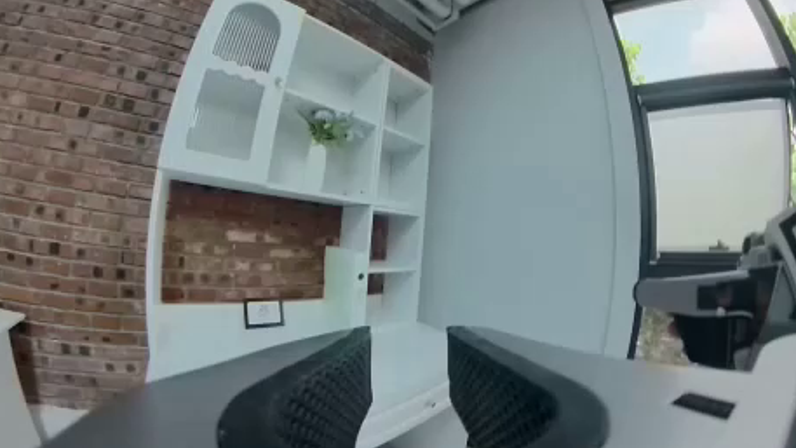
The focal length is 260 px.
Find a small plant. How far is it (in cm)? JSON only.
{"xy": [333, 129], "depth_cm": 90.1}
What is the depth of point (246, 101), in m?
0.697
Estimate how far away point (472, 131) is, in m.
1.494
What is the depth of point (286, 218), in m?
1.087
